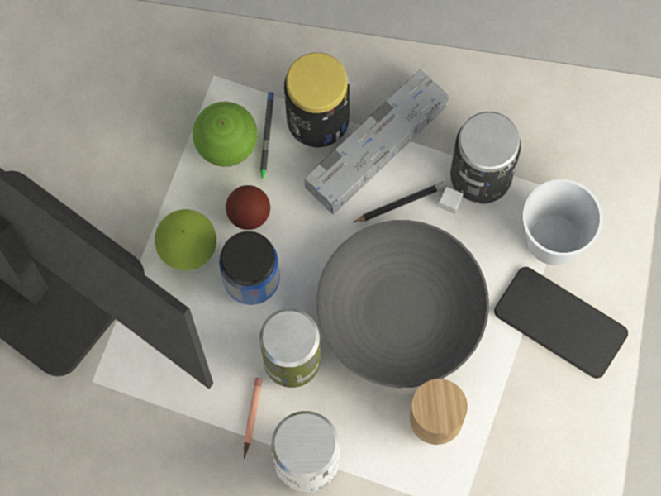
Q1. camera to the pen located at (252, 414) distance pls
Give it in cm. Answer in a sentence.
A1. In camera coordinates, the pen located at (252, 414) has a depth of 218 centimeters.

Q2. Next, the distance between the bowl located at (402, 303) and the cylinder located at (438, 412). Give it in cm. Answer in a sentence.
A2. The distance of the bowl located at (402, 303) from the cylinder located at (438, 412) is about 16 centimeters.

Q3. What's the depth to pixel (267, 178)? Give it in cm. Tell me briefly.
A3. In camera coordinates, pixel (267, 178) has a depth of 227 centimeters.

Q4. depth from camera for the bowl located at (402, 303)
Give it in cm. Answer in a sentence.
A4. The estimated depth of the bowl located at (402, 303) from the camera is 222 centimeters.

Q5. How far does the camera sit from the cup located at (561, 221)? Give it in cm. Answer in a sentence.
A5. The distance from the camera to the cup located at (561, 221) comes out to 225 centimeters.

